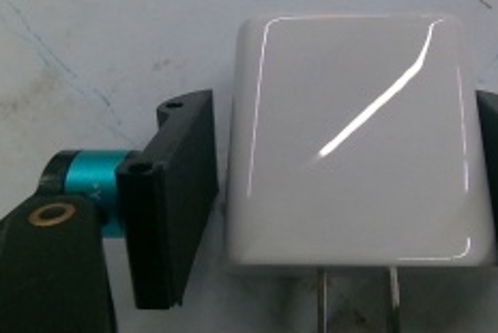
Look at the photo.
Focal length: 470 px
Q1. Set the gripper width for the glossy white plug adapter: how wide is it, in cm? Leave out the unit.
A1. 4.1

